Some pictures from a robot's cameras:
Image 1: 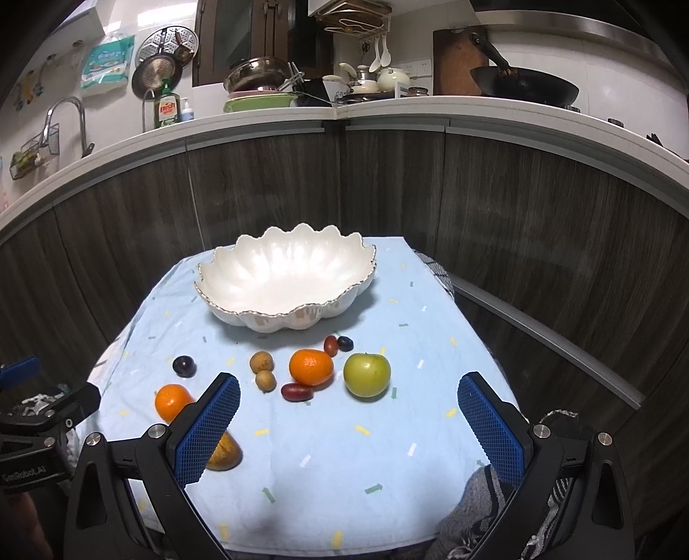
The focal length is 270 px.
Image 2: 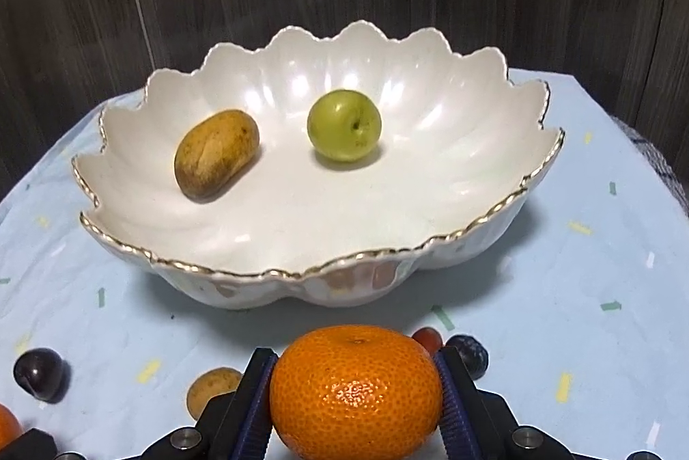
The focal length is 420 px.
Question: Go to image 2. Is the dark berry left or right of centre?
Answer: right

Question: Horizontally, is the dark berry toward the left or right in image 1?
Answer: left

